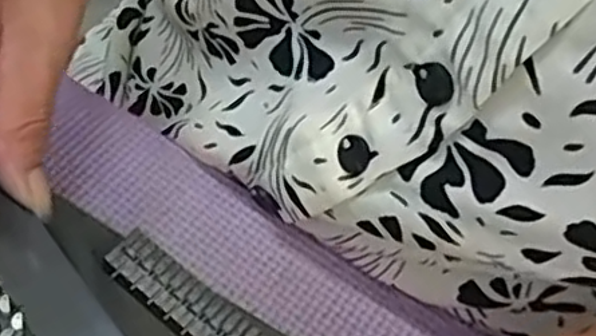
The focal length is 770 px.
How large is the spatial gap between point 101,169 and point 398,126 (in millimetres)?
134

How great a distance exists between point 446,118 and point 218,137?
104 millimetres

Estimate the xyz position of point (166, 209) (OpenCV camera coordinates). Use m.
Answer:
(-0.053, 0.017, 0.304)

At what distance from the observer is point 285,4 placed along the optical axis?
0.26 meters

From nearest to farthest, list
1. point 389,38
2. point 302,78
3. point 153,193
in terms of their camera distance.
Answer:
point 389,38 < point 302,78 < point 153,193

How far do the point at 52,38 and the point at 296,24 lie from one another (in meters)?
0.08

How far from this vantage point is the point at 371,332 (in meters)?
0.30

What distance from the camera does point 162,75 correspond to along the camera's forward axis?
339 mm

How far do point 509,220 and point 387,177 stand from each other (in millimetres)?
38

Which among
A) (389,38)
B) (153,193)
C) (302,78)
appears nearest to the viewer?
(389,38)

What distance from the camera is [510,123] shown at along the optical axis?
20.6cm

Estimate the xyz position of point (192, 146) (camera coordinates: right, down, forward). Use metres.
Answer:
(-0.043, -0.009, 0.311)

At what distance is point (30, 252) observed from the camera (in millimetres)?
210

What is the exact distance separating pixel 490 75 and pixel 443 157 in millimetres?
34

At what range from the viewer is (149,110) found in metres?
0.35

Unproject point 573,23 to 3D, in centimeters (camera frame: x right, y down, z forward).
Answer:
(6.1, -3.3, 18.3)

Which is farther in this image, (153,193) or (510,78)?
(153,193)

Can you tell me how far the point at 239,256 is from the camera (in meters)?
0.30

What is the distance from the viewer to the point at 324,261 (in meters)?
0.31

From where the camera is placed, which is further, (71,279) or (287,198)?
(287,198)

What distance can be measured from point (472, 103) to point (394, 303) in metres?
0.12

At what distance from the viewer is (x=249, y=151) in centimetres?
28.0
